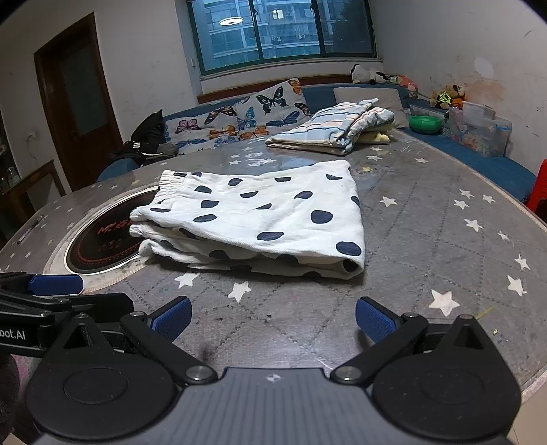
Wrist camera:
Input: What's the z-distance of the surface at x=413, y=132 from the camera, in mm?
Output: 1552 millimeters
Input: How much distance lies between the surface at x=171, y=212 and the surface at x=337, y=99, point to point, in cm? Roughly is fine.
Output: 199 centimeters
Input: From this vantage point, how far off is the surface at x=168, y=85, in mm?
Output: 1760 millimeters
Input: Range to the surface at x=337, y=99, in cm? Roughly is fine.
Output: 179 centimeters
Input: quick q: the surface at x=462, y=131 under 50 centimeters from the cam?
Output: No
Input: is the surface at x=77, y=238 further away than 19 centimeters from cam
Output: Yes
